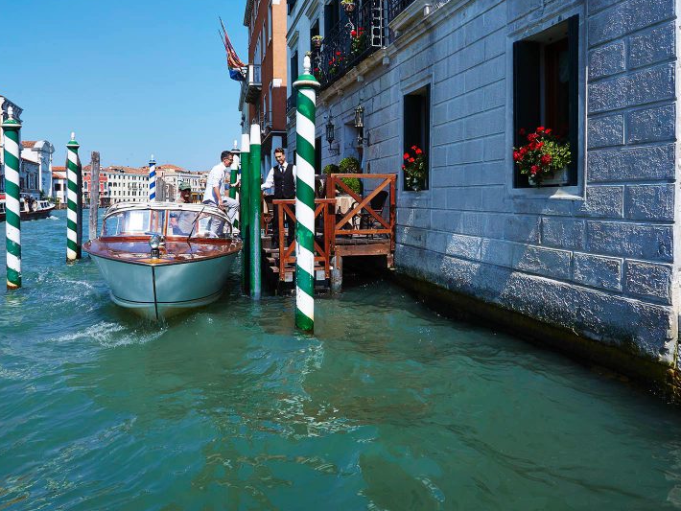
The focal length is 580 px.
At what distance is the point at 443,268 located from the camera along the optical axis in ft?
24.8

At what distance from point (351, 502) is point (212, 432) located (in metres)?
1.21

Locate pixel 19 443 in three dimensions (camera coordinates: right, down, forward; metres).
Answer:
(-2.06, 1.20, 3.72)

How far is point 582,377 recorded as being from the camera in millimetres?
4759

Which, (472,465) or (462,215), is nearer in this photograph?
(472,465)

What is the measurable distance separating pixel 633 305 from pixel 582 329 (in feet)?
2.09

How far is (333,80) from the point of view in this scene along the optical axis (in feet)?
39.9

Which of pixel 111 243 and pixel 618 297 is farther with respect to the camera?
pixel 111 243

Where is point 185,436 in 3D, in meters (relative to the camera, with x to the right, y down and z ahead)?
(-0.99, 1.15, 3.73)

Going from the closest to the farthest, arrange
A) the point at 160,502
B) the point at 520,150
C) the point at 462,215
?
the point at 160,502 → the point at 520,150 → the point at 462,215

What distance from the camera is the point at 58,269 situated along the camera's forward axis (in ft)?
40.8

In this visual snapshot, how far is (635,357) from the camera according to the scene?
14.4 feet

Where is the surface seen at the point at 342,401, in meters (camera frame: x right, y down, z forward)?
(0.02, 1.08, 4.36)

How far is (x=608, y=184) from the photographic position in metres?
4.72

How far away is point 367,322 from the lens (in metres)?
6.93

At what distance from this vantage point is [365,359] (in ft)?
17.8

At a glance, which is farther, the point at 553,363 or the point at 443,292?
the point at 443,292

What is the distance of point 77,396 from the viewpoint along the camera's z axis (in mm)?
4529

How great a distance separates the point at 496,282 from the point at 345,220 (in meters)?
2.81

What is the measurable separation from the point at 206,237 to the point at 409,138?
11.4ft

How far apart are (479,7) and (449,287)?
11.1 ft

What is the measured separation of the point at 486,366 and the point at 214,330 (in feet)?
10.1

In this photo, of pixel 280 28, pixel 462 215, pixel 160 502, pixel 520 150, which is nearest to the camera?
pixel 160 502
